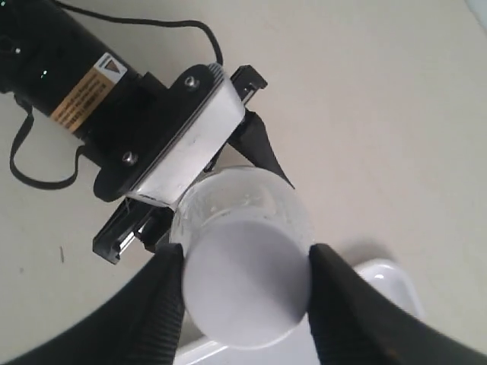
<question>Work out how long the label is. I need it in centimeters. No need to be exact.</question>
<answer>About 5cm.</answer>
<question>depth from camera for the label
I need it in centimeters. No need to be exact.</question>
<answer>About 23cm.</answer>
